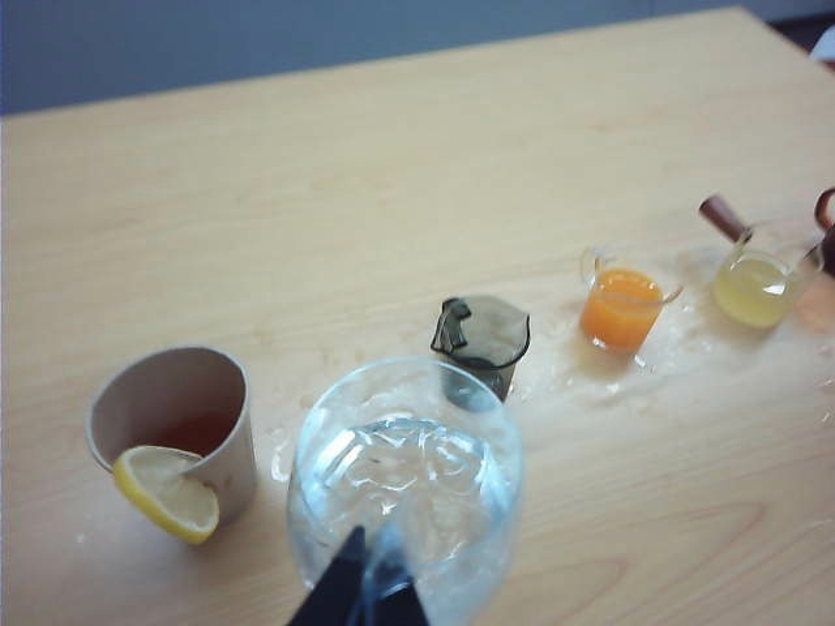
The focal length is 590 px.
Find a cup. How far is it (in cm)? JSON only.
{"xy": [180, 398], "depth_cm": 33.5}
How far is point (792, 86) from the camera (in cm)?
69.9
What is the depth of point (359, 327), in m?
0.445
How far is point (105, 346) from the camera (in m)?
0.423
